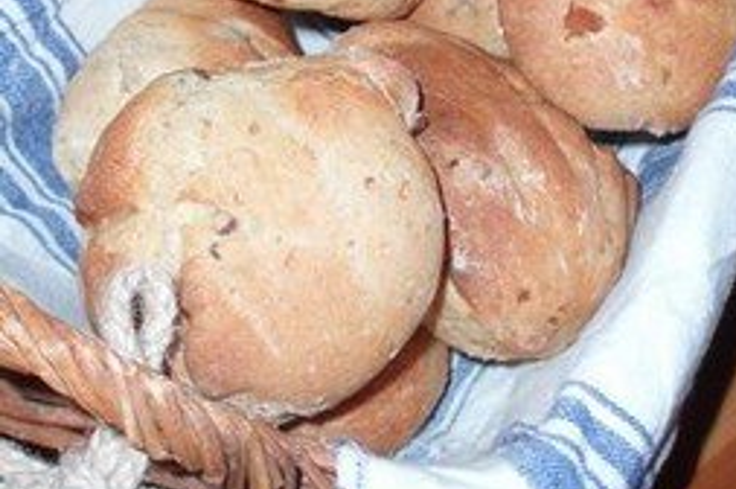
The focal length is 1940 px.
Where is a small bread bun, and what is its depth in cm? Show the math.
Position in the image: (272, 222)
Edge pixels: (138, 94), (400, 347)
Span in pixels = √((400 - 138)² + (347 - 94)²) = 364 px
Physical span ≈ 8.0 cm
Depth = focal length × physical span / span in pixels = 1940 × 8.0 / 364 = 42.6 cm
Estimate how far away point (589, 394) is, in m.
0.43
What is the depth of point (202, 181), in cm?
42.5
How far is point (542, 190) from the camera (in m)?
0.48
